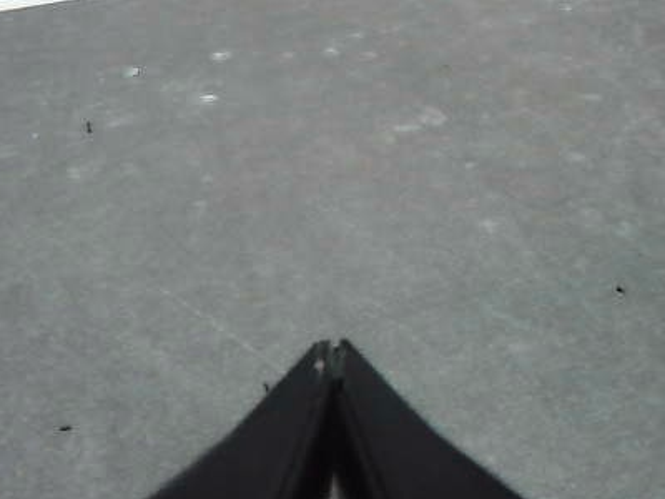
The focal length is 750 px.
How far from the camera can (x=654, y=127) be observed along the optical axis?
407 mm

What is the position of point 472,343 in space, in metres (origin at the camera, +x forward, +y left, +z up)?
(0.290, -0.053, -0.036)

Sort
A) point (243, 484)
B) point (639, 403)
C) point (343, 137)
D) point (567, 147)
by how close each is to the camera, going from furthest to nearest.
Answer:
1. point (343, 137)
2. point (567, 147)
3. point (639, 403)
4. point (243, 484)

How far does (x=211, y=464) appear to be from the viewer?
0.09 m

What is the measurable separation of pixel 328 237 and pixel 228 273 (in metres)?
0.05

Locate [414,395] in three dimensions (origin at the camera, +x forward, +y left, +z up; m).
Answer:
(0.272, -0.029, -0.052)

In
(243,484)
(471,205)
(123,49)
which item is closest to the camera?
(243,484)

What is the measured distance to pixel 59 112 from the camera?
48.6 cm

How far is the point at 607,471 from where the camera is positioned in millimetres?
241

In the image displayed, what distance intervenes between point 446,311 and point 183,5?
1.452ft

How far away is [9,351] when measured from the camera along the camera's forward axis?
30.8cm

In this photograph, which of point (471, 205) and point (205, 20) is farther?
point (205, 20)

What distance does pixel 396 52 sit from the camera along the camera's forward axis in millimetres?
518

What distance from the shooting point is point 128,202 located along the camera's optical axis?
1.285 feet

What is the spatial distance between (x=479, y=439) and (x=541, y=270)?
94 mm

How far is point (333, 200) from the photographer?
37.6 centimetres

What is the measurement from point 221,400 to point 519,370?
0.11 metres

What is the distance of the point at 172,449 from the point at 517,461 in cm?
11.5

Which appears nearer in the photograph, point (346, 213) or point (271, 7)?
point (346, 213)

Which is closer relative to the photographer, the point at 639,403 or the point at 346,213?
the point at 639,403

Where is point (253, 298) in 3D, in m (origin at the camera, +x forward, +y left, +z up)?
(0.321, 0.034, -0.021)

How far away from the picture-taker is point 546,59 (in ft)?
1.60

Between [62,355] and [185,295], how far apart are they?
0.179ft
